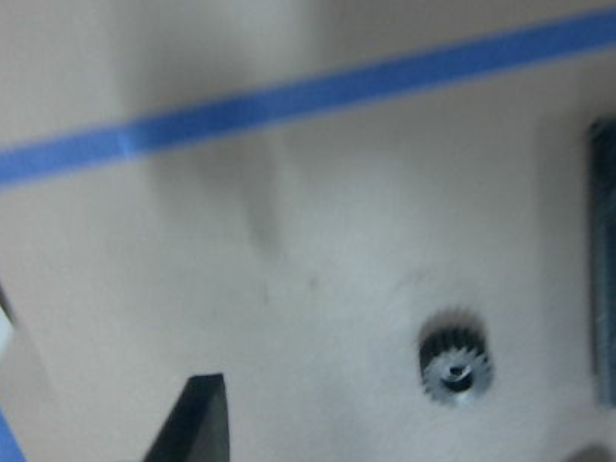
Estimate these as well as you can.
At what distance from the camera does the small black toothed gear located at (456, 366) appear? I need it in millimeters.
208 millimeters.

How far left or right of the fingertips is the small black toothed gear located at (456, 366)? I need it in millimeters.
Right 10 millimeters.

